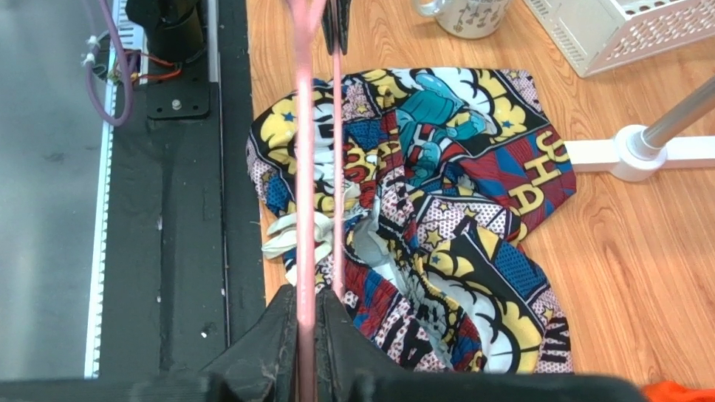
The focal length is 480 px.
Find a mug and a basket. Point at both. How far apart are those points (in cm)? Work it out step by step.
Mug: pixel (467, 7), depth ~ 54.6 cm
Basket: pixel (614, 24), depth ~ 50.7 cm
Gap in the image plane ~ 15.2 cm
Depth gap = 54.6 - 50.7 = 3.9 cm
Straight-line distance = sqrt(gap in the image plane**2 + depth gap**2) = sqrt(15.2**2 + 3.9**2) = 15.7 cm
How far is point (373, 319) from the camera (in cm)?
39.8
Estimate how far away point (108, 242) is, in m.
0.47
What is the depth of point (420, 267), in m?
0.42
